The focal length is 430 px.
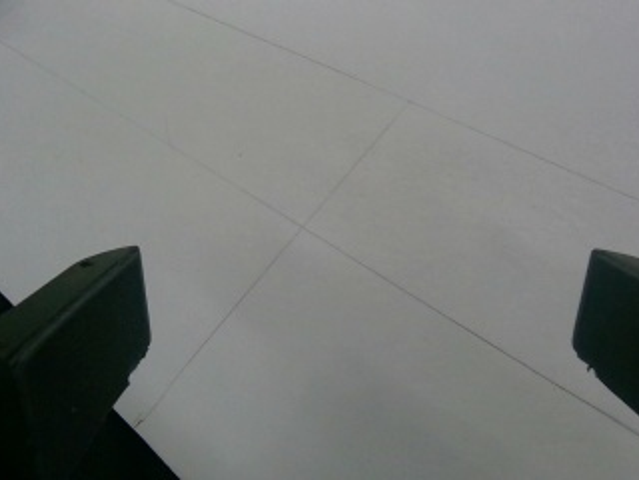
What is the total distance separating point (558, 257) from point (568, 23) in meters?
0.149

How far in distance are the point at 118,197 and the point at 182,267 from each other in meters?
0.059

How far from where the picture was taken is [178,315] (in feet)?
0.626

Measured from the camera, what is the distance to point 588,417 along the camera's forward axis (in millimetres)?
153

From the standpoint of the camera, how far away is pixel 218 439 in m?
0.165

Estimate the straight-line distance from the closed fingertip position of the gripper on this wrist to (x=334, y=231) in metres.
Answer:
0.089

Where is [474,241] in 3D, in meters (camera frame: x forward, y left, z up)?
(0.190, -0.068, 0.000)

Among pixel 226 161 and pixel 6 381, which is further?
pixel 226 161

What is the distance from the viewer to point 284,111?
0.787 ft

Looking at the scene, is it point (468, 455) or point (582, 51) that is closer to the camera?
point (468, 455)

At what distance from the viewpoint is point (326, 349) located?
176mm

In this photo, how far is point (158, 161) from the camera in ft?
0.769

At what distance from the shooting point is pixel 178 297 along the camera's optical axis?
0.640 ft

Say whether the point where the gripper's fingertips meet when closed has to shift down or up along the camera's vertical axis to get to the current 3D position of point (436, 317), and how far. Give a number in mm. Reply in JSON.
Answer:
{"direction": "down", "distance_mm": 23}

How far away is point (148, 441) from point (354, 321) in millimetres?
93

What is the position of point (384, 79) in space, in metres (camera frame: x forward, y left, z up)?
(0.242, -0.036, 0.090)

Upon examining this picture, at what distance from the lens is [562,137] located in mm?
209

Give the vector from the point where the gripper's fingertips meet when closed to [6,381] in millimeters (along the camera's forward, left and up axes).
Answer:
(-56, 49, -10)

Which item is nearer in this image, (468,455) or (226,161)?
(468,455)

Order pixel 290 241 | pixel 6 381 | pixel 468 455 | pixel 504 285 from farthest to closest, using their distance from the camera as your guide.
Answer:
pixel 290 241 > pixel 504 285 > pixel 468 455 > pixel 6 381

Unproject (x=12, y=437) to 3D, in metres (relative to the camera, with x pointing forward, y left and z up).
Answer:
(0.058, 0.041, -0.027)

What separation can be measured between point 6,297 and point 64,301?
0.176 meters

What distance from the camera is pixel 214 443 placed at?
6.48 inches

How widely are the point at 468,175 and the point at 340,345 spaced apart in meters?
0.101

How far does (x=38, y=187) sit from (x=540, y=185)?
259 mm

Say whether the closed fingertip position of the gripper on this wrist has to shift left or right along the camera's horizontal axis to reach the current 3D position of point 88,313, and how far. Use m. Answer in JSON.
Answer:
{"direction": "left", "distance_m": 0.047}

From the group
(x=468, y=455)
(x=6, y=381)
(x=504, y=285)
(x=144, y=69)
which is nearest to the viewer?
(x=6, y=381)
